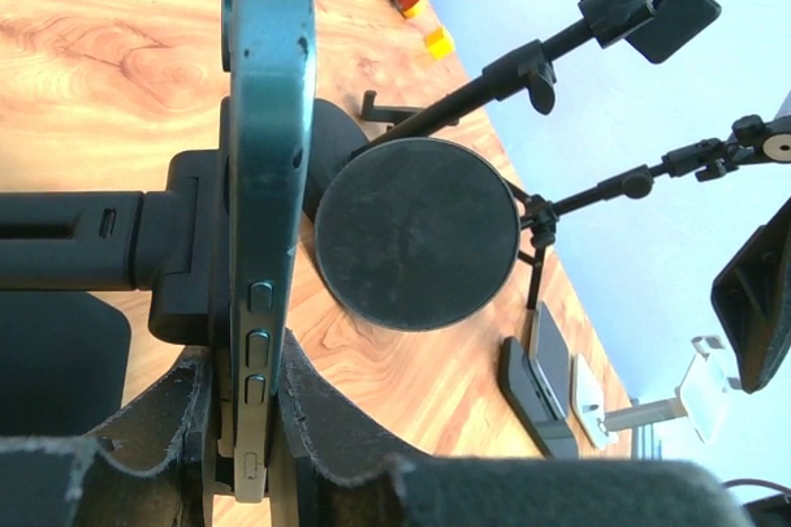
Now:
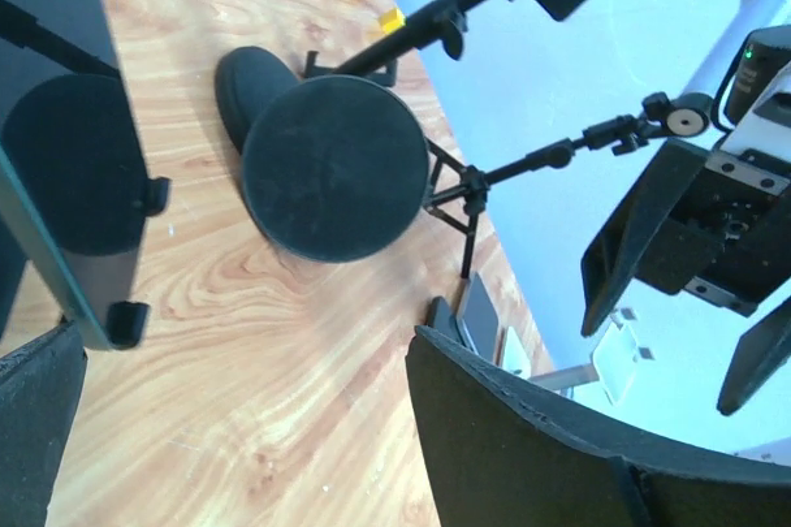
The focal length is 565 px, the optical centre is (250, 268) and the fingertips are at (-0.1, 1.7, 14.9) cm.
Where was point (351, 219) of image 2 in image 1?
[434, 286]
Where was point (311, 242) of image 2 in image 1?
[391, 310]
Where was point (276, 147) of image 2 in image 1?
[351, 214]
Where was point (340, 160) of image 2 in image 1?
[420, 225]
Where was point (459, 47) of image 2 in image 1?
[551, 101]
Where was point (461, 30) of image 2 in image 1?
[550, 82]
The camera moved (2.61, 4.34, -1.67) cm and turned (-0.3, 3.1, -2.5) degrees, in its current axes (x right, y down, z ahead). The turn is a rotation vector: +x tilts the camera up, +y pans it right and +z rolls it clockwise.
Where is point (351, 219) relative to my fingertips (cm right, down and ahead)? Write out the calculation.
In image 1: (434, 286)
Lens distortion: small
Corrected for the turn = (434, 286) rotated by (0.3, -3.1, 2.5) degrees = (400, 290)
Disparity in y = 290 − 219 = 71 px
Pixels from centre = 290 − 268 = 22 px
Depth = (focal length × move down − pixels from centre × move ahead) ÷ disparity = (565 × 4.34 − 22 × (-1.67)) ÷ 71 = (2452.1 − (-36.74)) ÷ 71 = 2488.84 ÷ 71 = 35.1 cm
Right of the camera = (x − centre x) × depth ÷ focal length = (351 − 250) × 35.1 ÷ 565 = 6.3 cm
Down from the camera = (y − centre y) × depth ÷ focal length = (219 − 268) × 35.1 ÷ 565 = -3.0 cm
Offset = (right, down, depth) − fingertips = (6.3, -3.0, 35.1) − (-0.1, 1.7, 14.9) = (6.4, -4.7, 20.2) cm
Would closing now pinch that exact spot? no
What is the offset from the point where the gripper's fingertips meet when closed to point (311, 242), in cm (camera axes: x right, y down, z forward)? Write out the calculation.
In image 1: (391, 310)
Lens distortion: small
Corrected for the turn = (391, 310) rotated by (0.3, -3.1, 2.5) degrees = (357, 312)
Disparity in y = 312 − 242 = 70 px
Pixels from centre = 312 − 268 = 44 px
Depth = (focal length × move down − pixels from centre × move ahead) ÷ disparity = (565 × 4.34 − 44 × (-1.67)) ÷ 70 = (2452.1 − (-73.48)) ÷ 70 = 2525.58 ÷ 70 = 36.1 cm
Right of the camera = (x − centre x) × depth ÷ focal length = (311 − 250) × 36.1 ÷ 565 = 3.9 cm
Down from the camera = (y − centre y) × depth ÷ focal length = (242 − 268) × 36.1 ÷ 565 = -1.7 cm
Offset = (right, down, depth) − fingertips = (3.9, -1.7, 36.1) − (-0.1, 1.7, 14.9) = (4.0, -3.4, 21.2) cm
Would closing now pinch that exact spot? no
